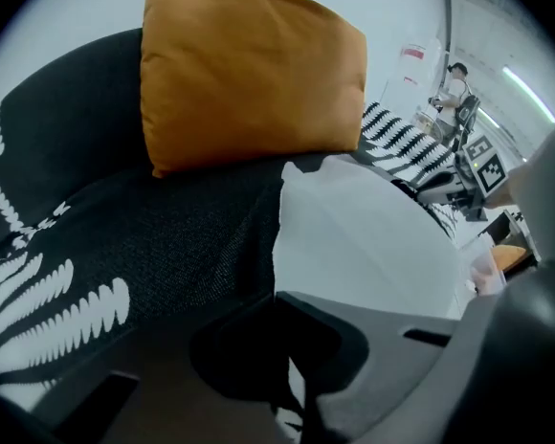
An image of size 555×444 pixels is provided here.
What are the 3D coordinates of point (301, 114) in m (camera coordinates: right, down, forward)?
(0.047, -0.202, 0.230)

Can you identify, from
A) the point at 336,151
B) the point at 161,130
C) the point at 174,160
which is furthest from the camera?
the point at 336,151

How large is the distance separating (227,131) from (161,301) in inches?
9.43

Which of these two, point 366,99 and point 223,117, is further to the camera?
point 366,99

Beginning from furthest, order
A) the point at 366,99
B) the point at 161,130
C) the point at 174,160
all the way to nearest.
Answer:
the point at 366,99 > the point at 174,160 > the point at 161,130

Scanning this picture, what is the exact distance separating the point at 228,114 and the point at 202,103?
0.041m

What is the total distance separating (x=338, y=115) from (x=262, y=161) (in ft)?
0.675

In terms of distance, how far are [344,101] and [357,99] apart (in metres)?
0.049

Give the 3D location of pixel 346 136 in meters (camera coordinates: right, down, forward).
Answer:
(0.178, -0.219, 0.314)

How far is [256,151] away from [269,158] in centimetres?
3.0

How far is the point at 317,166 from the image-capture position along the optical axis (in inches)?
9.86

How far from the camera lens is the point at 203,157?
8.28 inches

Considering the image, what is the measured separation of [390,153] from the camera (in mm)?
471

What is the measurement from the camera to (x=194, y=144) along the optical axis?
0.190 metres

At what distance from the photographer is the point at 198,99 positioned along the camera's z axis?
0.146 meters

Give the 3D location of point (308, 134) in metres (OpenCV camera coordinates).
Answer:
(0.065, -0.181, 0.266)

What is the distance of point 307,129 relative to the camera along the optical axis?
25.8 centimetres

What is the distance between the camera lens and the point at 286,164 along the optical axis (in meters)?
0.249

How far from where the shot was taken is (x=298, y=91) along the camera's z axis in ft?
0.646

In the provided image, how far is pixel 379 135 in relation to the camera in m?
0.512

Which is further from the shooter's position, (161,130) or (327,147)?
(327,147)

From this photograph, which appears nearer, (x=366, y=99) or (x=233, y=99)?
(x=233, y=99)

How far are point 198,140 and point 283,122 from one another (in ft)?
0.489
